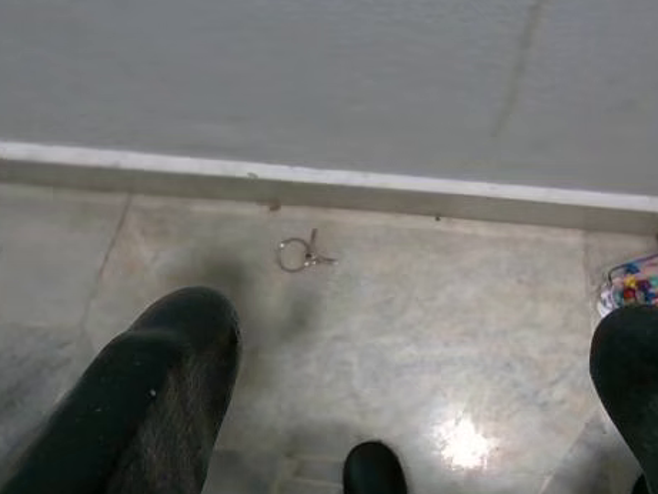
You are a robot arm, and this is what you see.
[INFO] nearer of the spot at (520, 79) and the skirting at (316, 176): the spot at (520, 79)
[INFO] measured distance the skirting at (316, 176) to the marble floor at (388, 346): 213 millimetres
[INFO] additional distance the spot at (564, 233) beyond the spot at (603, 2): 346 millimetres
